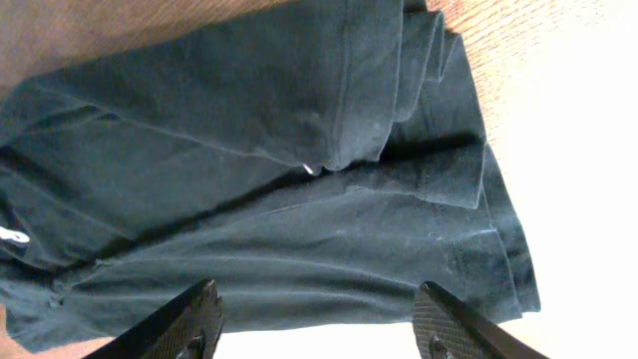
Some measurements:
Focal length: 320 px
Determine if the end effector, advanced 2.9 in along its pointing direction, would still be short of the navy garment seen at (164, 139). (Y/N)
Y
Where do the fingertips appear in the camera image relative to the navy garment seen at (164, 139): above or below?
below
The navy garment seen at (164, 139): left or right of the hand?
left
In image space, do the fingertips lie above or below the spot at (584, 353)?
above
